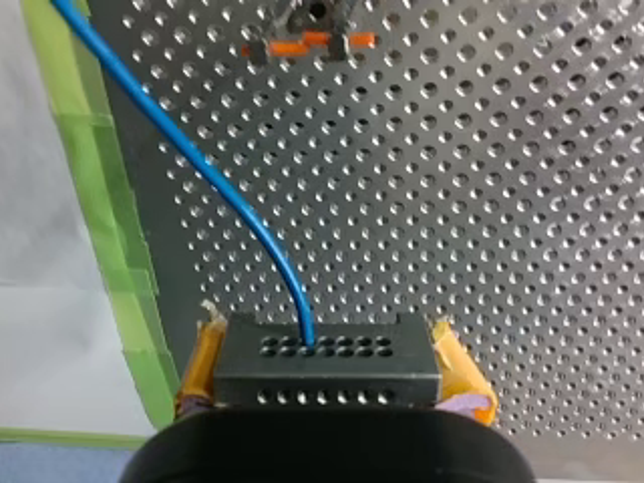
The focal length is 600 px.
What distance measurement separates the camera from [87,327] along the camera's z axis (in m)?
0.518

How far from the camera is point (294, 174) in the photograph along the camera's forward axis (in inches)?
15.71

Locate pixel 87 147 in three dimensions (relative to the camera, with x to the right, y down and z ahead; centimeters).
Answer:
(-15.7, -6.3, 40.8)

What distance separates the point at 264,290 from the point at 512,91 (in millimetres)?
226

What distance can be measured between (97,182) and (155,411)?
0.253 m

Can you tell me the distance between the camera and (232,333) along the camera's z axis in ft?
0.430

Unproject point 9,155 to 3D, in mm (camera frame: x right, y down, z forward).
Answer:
(-219, -60, 426)

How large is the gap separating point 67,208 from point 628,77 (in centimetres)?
37.6

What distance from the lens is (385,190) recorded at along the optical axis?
398 millimetres

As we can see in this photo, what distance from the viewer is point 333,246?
1.412ft

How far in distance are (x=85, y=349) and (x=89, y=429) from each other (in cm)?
12.7

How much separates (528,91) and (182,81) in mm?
204

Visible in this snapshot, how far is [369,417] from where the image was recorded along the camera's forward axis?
9.0 cm

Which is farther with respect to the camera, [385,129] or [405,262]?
[405,262]

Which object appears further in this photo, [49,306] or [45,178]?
[49,306]

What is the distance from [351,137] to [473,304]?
0.523 ft

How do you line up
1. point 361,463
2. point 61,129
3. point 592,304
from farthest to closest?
point 592,304 → point 61,129 → point 361,463

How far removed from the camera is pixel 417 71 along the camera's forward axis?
350 mm

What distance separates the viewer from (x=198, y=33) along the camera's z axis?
1.158 feet

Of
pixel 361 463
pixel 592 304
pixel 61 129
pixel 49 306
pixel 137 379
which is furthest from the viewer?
pixel 137 379

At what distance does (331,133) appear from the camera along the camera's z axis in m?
0.379

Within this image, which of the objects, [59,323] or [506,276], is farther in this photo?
[59,323]

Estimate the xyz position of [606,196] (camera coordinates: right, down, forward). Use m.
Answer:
(0.177, -0.028, 0.380)
